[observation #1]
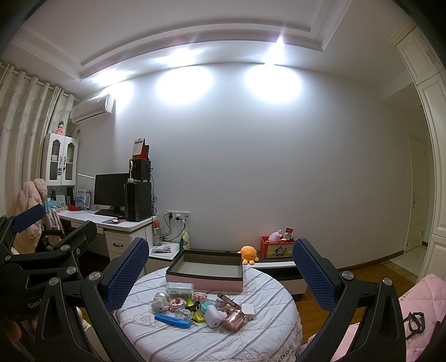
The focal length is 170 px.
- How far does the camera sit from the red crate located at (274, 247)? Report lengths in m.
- around 1.43 m
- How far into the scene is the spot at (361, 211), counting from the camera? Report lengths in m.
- around 1.54 m
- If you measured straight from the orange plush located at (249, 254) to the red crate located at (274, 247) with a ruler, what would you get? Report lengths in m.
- around 0.25 m
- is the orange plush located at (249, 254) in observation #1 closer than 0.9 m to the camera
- no
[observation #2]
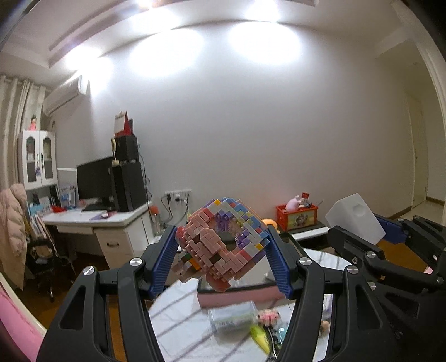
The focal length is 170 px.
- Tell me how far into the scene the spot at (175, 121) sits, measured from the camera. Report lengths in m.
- around 1.37 m
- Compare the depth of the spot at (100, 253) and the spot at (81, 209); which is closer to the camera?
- the spot at (81, 209)
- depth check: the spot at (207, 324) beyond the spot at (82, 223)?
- no
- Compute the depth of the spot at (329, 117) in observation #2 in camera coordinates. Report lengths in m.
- around 1.34 m
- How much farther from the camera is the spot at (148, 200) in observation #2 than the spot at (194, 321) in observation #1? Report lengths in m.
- 1.05 m
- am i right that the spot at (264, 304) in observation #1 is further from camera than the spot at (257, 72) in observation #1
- no
